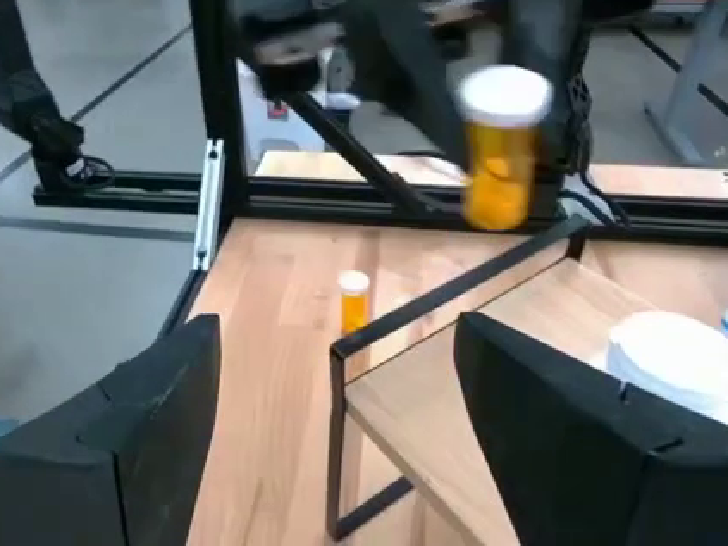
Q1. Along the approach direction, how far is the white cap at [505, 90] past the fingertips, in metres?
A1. ~0.094 meters

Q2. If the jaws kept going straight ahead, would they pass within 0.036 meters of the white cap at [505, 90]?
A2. No

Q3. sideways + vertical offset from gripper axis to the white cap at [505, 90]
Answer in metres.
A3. Right 0.063 meters and up 0.037 meters

